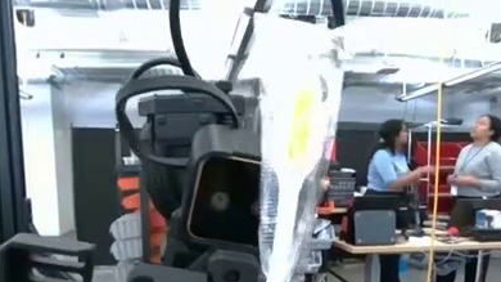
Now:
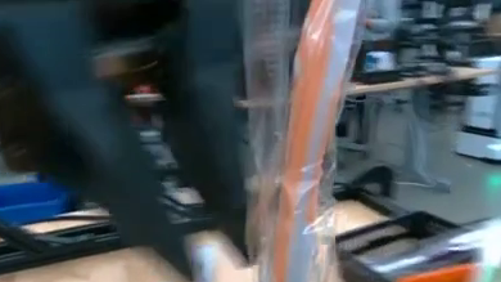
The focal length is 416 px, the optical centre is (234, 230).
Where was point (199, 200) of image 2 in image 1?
moved
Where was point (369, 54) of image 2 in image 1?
[480, 212]
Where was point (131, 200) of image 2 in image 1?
moved
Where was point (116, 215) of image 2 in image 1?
moved
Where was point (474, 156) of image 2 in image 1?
out of view
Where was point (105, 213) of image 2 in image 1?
moved
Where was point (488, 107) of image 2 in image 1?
out of view
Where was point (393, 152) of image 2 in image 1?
out of view
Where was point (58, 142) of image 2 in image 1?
moved
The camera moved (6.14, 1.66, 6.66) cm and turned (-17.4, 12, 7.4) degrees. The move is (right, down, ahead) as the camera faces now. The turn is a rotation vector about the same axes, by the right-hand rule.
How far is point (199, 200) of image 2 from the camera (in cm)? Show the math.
In image 1: it moved, so can't triangulate
Depth ≈ 13.2 cm
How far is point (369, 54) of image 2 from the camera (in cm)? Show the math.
In image 1: (480, 212)
Lens distortion: small
Without the rotation = (480, 212) rotated by (17.4, -12, -7.4) degrees = (374, 62)
Disparity in y = 62 - 54 = 8 px, too small to triangulate
Depth ≈ 263.0 cm
